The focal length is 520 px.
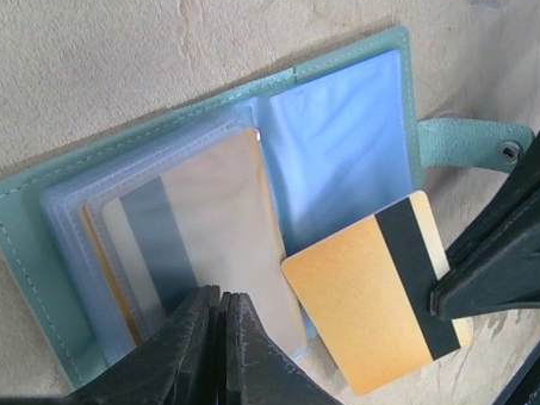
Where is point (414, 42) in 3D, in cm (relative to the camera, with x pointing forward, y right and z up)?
(21.0, 5.8, 6.4)

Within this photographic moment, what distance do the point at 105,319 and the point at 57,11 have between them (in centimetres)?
8.1

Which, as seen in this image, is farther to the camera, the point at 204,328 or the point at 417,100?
the point at 417,100

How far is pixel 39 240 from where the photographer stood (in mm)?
132

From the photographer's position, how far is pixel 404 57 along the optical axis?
0.204 metres

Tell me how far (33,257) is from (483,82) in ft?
0.694

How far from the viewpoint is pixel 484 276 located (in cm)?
18.7

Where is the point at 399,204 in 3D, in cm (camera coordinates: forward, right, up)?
(17.5, 4.4, -0.1)

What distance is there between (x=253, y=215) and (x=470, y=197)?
14.9 centimetres

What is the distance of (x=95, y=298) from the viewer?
0.137 m

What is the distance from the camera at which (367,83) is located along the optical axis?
185 millimetres

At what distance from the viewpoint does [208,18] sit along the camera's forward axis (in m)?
0.151

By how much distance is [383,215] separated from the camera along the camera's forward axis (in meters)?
0.176

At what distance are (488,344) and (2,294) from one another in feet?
0.913

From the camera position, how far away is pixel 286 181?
0.172 meters

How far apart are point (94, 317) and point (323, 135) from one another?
9.4 cm

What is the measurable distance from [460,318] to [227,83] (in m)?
0.122

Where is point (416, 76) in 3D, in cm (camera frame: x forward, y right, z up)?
(21.6, 6.0, 5.2)

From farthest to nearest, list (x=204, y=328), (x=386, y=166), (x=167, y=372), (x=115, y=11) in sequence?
(x=386, y=166) > (x=115, y=11) > (x=204, y=328) > (x=167, y=372)

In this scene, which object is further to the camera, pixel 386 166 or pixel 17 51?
pixel 386 166

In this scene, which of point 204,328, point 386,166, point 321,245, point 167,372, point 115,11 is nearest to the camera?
point 167,372

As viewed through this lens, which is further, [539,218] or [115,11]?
[539,218]

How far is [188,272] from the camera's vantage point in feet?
0.475
